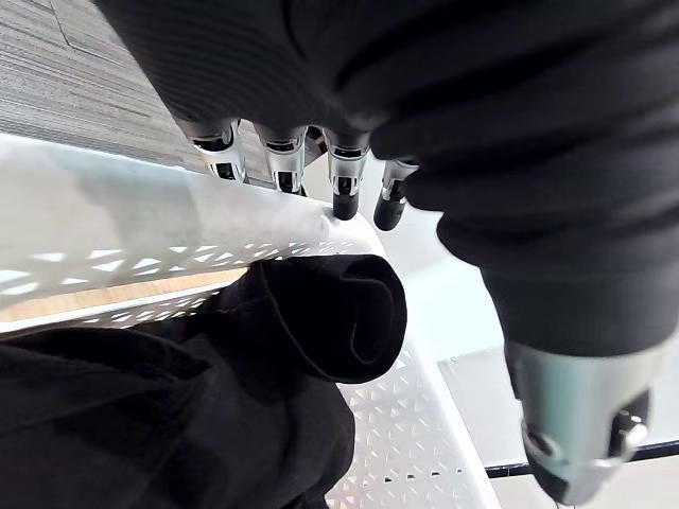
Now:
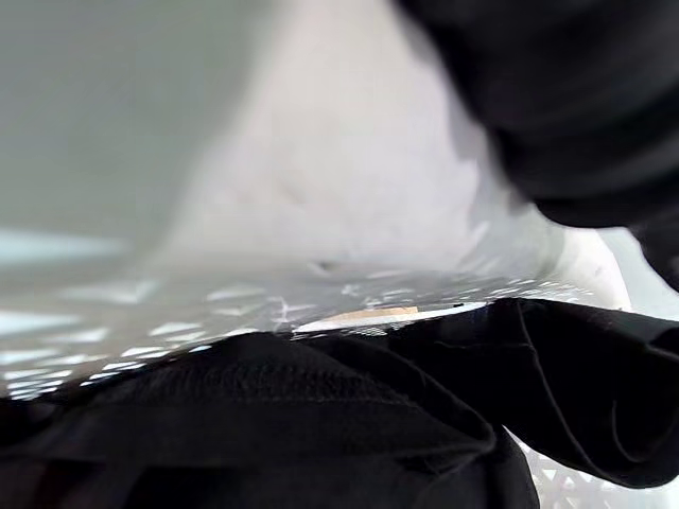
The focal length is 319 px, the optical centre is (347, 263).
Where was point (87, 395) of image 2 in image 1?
out of view
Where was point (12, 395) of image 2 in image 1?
out of view
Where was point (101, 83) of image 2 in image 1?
out of view
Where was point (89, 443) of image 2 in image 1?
out of view
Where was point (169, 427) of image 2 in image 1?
out of view
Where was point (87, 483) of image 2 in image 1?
out of view
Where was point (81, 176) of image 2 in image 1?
out of view
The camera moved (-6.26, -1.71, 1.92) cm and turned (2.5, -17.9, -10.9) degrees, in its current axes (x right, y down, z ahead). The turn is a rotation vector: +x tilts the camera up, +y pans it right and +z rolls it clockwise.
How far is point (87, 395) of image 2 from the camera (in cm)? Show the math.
Same point in image 1: out of view, so can't triangulate
Estimated depth ≈ 7.5 cm
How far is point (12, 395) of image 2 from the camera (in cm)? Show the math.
Same point in image 1: out of view, so can't triangulate
Estimated depth ≈ 6.7 cm
